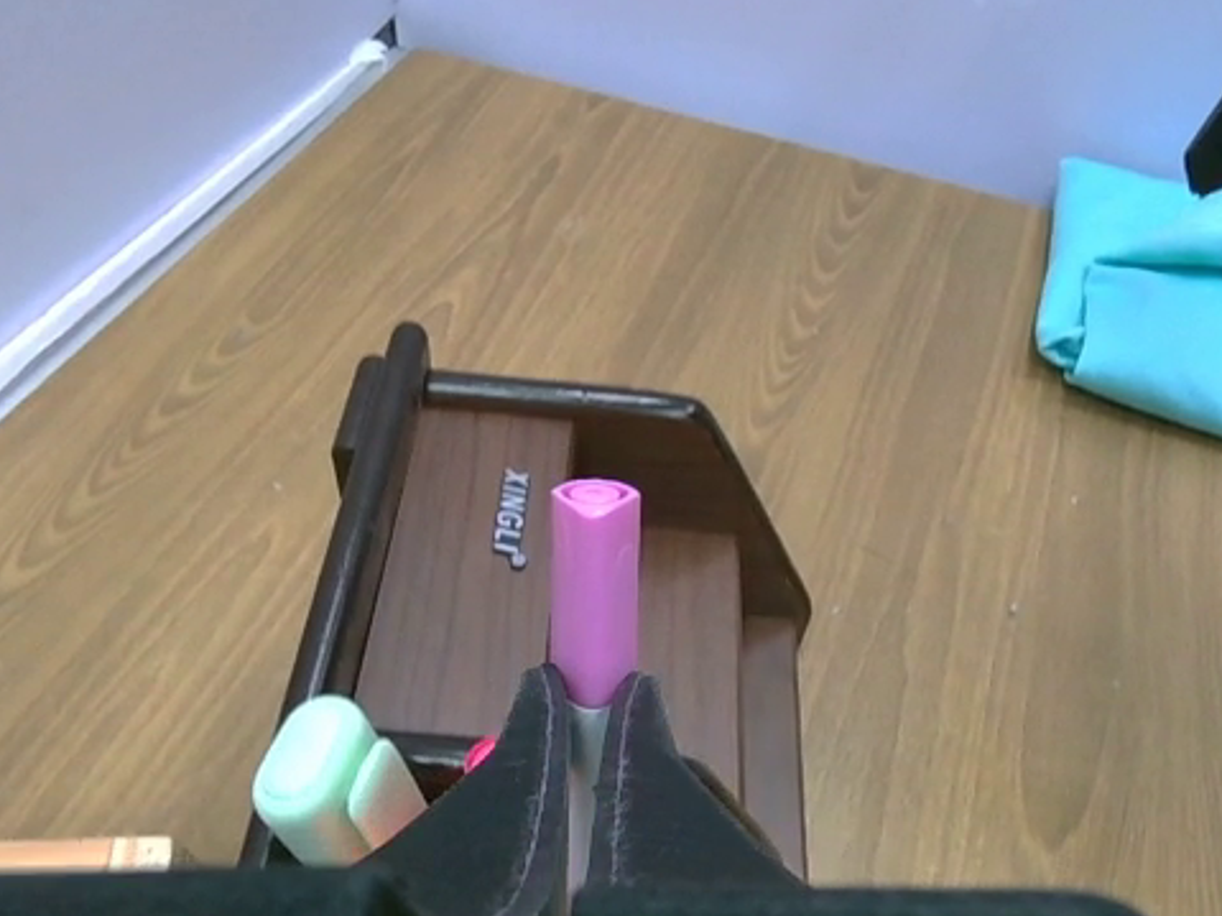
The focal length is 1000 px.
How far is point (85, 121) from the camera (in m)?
0.45
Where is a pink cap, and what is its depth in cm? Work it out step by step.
Pixel: (593, 562)
Edges: (552, 593), (639, 593)
Size in the image = 639 - 552 = 87 px
Real size ~ 1.2 cm
Depth = focal length * real size / size in the image = 1000 * 1.2 / 87 = 13.8 cm
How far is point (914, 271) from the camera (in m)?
0.51
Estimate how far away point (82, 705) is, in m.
0.34
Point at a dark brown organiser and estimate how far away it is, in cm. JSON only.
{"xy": [460, 524], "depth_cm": 23.2}
